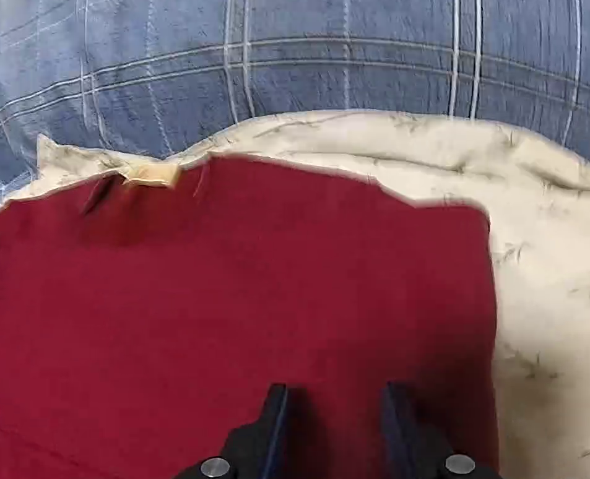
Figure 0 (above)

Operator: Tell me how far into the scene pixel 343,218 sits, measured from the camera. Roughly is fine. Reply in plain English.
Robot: From the viewpoint of this photo, pixel 343,218 is 19 cm away.
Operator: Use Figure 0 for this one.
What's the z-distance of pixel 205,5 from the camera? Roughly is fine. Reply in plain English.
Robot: The distance between the camera and pixel 205,5 comes out to 24 cm.
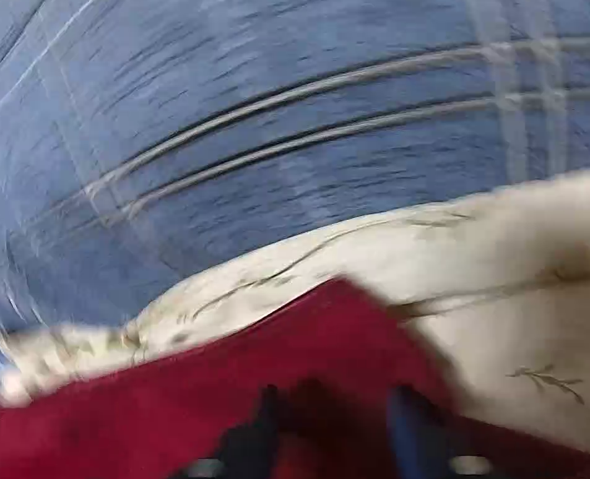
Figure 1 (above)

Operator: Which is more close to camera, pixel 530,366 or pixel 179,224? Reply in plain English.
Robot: Pixel 530,366 and pixel 179,224 differ in depth, and the closer of them is pixel 530,366.
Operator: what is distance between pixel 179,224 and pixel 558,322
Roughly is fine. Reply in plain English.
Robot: From pixel 179,224 to pixel 558,322 it is 16 cm.
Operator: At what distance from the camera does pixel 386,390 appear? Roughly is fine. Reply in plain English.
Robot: Pixel 386,390 sits 12 cm from the camera.
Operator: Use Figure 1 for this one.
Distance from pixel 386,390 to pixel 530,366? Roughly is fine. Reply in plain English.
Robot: Measured in 3D, the distance from pixel 530,366 to pixel 386,390 is 5 cm.
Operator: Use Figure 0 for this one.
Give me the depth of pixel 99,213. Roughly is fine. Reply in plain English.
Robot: The range from the camera to pixel 99,213 is 25 cm.
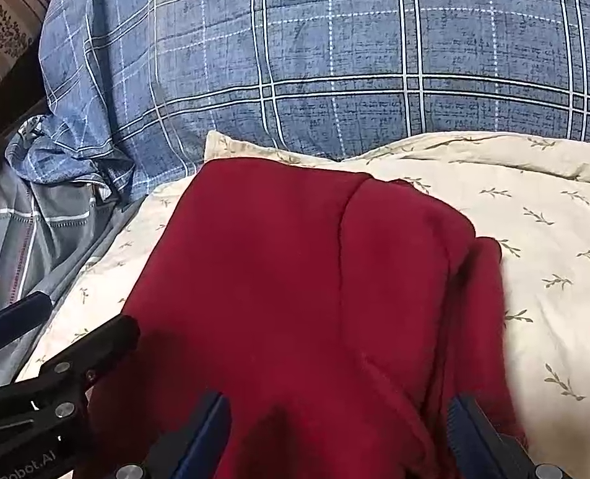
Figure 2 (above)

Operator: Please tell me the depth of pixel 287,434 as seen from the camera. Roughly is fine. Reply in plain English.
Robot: Along the camera's viewing axis, pixel 287,434 is 12 cm out.
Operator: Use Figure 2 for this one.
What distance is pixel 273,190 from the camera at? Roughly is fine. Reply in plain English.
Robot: Pixel 273,190 is at a depth of 23 cm.
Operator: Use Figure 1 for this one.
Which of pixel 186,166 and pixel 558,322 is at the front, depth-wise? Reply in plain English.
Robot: Checking pixel 186,166 against pixel 558,322, the one with less depth is pixel 558,322.
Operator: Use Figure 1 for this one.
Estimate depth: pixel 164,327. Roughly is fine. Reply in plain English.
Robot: The picture puts pixel 164,327 at a depth of 19 cm.
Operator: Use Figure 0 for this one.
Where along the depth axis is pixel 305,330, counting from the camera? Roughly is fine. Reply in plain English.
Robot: Relative to the camera, pixel 305,330 sits at a depth of 13 cm.
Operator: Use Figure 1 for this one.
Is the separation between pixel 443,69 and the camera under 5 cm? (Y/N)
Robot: N.
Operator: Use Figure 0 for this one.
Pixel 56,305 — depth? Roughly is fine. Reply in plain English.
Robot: The camera is separated from pixel 56,305 by 17 cm.
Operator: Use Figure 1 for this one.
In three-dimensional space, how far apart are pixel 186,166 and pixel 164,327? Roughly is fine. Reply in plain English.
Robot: The estimated distance from pixel 164,327 to pixel 186,166 is 9 cm.
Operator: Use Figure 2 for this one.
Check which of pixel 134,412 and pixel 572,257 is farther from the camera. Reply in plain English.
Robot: Of pixel 134,412 and pixel 572,257, the one farther from the camera is pixel 572,257.
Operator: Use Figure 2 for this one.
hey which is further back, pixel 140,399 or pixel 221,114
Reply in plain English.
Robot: Measured from the camera, the farther of pixel 140,399 and pixel 221,114 is pixel 221,114.
